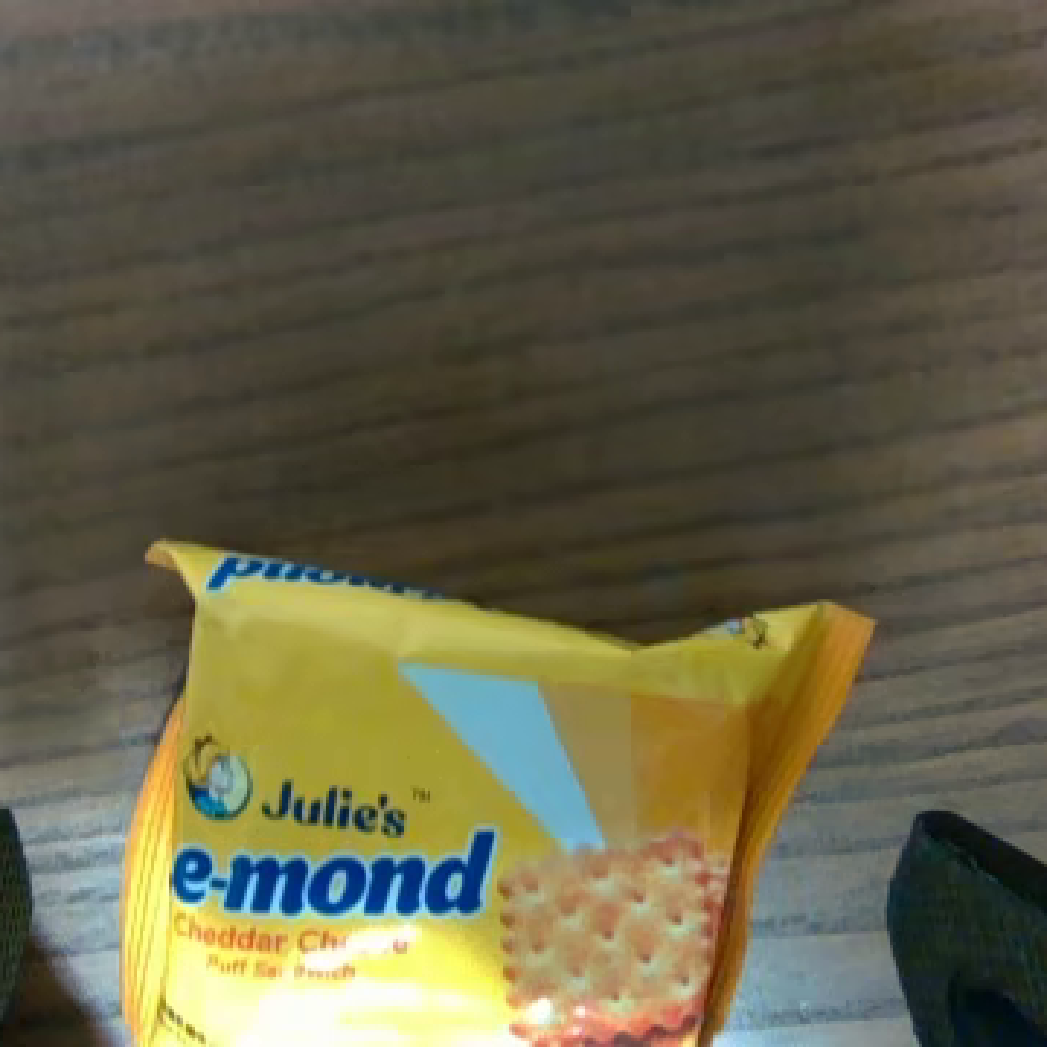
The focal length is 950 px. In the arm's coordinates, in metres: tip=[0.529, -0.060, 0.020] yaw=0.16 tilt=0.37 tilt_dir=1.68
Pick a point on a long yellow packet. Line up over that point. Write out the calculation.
Long yellow packet: pixel (466, 789)
Going straight down, the gripper lands at: (443, 854)
Error right in the picture: about 0.003 m
Error up in the picture: about 0.007 m
Picture right, in the arm's axes = (cos(yaw), sin(yaw)) = (cos(0.16), sin(0.16)) = (0.987, 0.159)
Picture up, in the arm's axes = (-sin(yaw), cos(yaw)) = (-0.159, 0.987)
Move = error right * picture right + error up * picture up = 0.003 * (0.987, 0.159) + 0.007 * (-0.159, 0.987) = (0.002, 0.007) m
Goal = tip + move = (0.529, -0.060) + (0.002, 0.007) = (0.531, -0.053) m
Length of the move = sqrt(0.002^2 + 0.007^2) = 0.007 m
Lined up before the move (within 0.02 m)? 0.007 < 0.02, so yes
